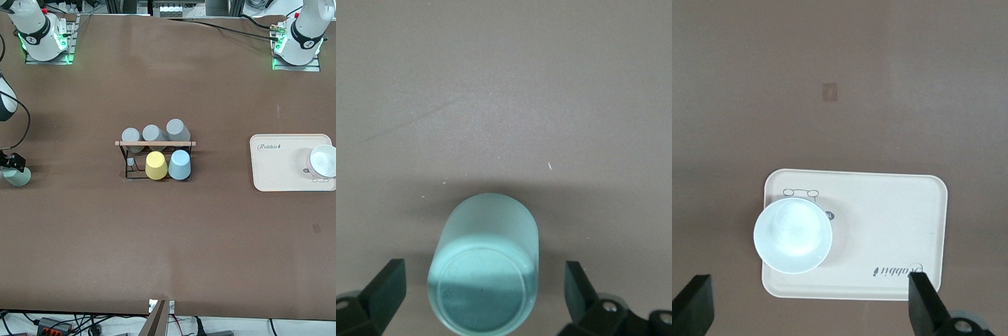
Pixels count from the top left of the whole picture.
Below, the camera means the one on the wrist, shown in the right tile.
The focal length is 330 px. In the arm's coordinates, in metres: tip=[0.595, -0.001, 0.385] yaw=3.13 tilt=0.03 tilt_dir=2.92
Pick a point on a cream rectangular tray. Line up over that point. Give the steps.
Cream rectangular tray: at (899, 228)
Going straight down, the gripper lands at: (821, 170)
Gap right in the image ≈ 0.131 m
Gap up in the image ≈ -0.101 m
Image right, in the arm's axes = (cos(yaw), sin(yaw)) = (cos(3.13), sin(3.13)) = (-1.000, 0.012)
Image up, in the arm's axes = (-sin(yaw), cos(yaw)) = (-0.012, -1.000)
Move = gap right × image right + gap up × image up = 0.131 × (-1.000, 0.012) + (-0.101) × (-0.012, -1.000) = (-0.130, 0.103) m
Goal = tip + move = (0.595, -0.001) + (-0.130, 0.103) = (0.465, 0.102) m
Length of the move = √((-0.130)² + 0.103²) = 0.166 m
Lined up before moving (within 0.02 m)? 0.166 ≥ 0.02, so no
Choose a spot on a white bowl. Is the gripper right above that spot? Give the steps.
White bowl: at (792, 233)
Going straight down, the gripper lands at: (821, 170)
Gap right in the image ≈ -0.049 m
Gap up in the image ≈ -0.102 m
Image right, in the arm's axes = (cos(yaw), sin(yaw)) = (cos(3.13), sin(3.13)) = (-1.000, 0.012)
Image up, in the arm's axes = (-sin(yaw), cos(yaw)) = (-0.012, -1.000)
Move = gap right × image right + gap up × image up = -0.049 × (-1.000, 0.012) + (-0.102) × (-0.012, -1.000) = (0.050, 0.101) m
Goal = tip + move = (0.595, -0.001) + (0.050, 0.101) = (0.645, 0.100) m
Length of the move = √(0.050² + 0.101²) = 0.113 m
Lined up (within 0.02 m)? 0.113 ≥ 0.02, so no
